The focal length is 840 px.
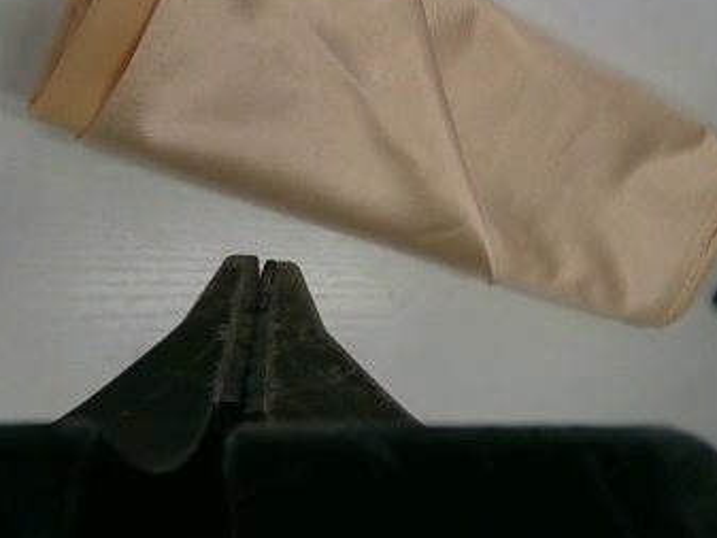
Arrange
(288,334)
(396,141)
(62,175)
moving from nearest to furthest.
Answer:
(288,334), (62,175), (396,141)

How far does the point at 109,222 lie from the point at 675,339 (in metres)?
0.254

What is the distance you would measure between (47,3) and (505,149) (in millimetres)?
153

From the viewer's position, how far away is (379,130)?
0.244 m

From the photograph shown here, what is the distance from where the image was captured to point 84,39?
0.629 feet

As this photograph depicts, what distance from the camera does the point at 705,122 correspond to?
343 mm

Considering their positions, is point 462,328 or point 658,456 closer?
point 658,456

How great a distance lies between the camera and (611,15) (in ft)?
0.993

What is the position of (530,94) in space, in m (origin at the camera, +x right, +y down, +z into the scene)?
(0.057, -0.059, 0.279)

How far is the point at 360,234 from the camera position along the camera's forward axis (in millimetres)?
271

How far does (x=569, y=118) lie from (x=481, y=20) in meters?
0.051

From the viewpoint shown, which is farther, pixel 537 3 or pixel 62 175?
pixel 537 3

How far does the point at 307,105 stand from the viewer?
231 millimetres

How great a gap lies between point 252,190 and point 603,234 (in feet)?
0.444

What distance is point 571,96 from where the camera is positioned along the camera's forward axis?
0.934 ft

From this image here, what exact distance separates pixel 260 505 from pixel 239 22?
19.5 cm

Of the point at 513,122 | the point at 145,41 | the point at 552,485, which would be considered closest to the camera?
the point at 552,485

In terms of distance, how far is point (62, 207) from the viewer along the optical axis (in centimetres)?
22.8

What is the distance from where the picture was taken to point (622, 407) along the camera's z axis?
0.371 m

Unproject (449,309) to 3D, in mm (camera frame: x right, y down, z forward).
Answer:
(33, 14, 308)

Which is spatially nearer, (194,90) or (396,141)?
(194,90)

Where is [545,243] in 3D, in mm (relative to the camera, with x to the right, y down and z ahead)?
(65, -10, 297)

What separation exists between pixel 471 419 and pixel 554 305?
55mm
